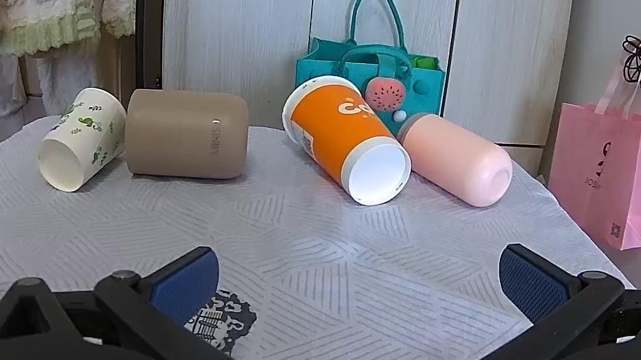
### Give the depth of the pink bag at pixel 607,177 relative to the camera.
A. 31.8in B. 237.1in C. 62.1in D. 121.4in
A

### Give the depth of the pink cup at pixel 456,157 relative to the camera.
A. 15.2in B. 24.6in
A

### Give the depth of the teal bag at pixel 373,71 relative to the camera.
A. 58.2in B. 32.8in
B

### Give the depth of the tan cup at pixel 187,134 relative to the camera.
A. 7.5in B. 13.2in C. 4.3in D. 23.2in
B

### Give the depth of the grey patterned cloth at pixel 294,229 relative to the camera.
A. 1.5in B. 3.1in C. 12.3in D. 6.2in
C

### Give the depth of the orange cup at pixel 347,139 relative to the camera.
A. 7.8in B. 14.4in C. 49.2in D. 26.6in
B

